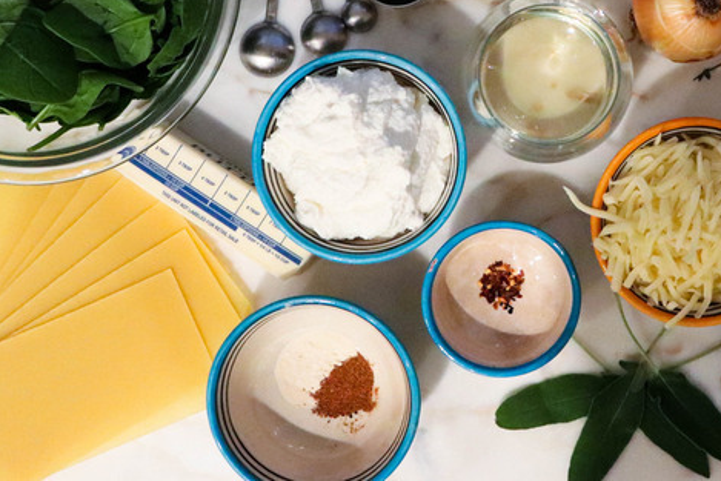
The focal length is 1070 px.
Query: how wide would u say the ricotta cheese in bowl at [358, 157] is
(1) 11.6 centimeters (2) 5.5 centimeters
Result: (1)
